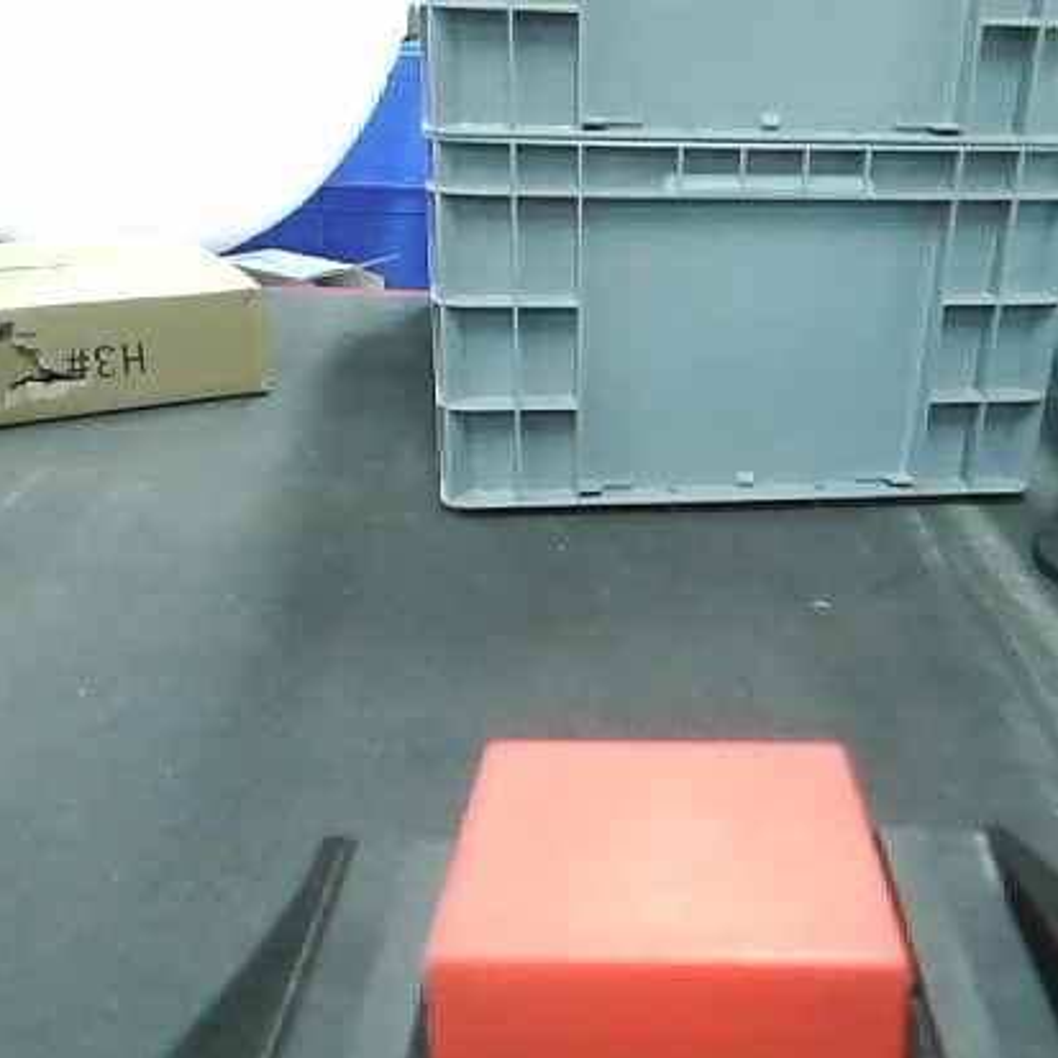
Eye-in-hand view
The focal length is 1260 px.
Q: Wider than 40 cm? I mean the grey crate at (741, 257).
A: No.
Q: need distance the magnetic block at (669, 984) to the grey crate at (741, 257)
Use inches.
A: roughly 28.0 in
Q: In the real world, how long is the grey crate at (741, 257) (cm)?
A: Somewhere around 38.4 cm.
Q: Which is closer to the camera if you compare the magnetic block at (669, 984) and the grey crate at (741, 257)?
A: It looks like the magnetic block is nearer.
